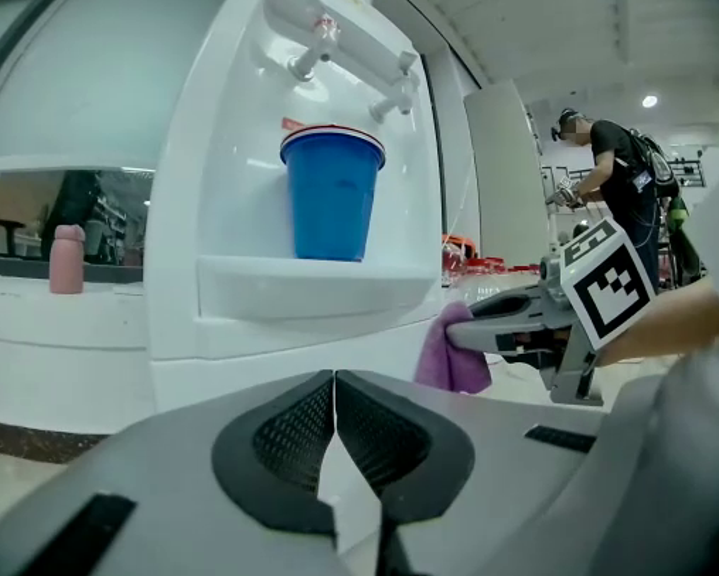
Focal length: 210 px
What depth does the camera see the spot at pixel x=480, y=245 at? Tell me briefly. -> That's 1323 mm.
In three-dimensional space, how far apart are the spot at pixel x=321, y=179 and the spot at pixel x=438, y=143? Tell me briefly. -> ~1834 mm
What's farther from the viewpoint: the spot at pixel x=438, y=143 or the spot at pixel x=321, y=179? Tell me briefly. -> The spot at pixel x=438, y=143 is the more distant one.
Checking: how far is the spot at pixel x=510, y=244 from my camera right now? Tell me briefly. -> About 1194 mm.
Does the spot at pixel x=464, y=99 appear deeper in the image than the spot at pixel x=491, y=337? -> yes
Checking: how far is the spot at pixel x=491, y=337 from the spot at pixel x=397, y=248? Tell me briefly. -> 136 mm
